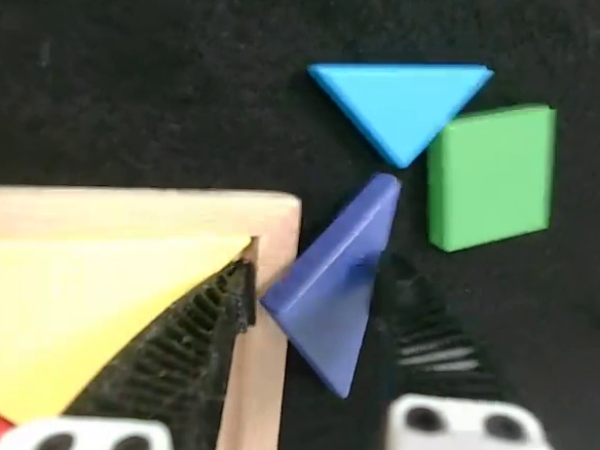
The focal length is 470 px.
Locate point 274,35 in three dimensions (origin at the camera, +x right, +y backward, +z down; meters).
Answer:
(-0.006, -0.110, -0.045)

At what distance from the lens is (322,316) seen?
0.130 meters

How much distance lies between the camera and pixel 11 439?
0.072m

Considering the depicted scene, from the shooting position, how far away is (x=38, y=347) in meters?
0.117

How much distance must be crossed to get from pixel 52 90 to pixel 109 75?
0.012m

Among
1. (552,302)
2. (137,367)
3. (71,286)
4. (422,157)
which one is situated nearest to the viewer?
(137,367)

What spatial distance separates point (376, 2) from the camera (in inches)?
4.57

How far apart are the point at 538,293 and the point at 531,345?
0.022 metres

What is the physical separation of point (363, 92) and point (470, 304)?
87 mm

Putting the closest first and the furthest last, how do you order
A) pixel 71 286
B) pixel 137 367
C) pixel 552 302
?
pixel 137 367, pixel 71 286, pixel 552 302

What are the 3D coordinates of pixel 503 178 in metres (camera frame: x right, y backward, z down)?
(0.059, -0.136, -0.014)

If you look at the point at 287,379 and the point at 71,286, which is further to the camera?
the point at 287,379

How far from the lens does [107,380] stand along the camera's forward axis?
8.7 cm

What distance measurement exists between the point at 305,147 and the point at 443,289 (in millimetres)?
70

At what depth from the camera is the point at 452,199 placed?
0.133 metres

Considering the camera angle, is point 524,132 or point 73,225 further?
point 524,132

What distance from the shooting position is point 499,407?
83 millimetres

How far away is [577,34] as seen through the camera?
13.9 cm

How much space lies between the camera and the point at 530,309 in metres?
0.174

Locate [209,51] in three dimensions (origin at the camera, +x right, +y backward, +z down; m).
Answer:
(-0.021, -0.108, -0.041)

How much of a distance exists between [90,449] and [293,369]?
8.0cm

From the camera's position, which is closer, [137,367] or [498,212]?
[137,367]

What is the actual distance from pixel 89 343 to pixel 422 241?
0.099 meters
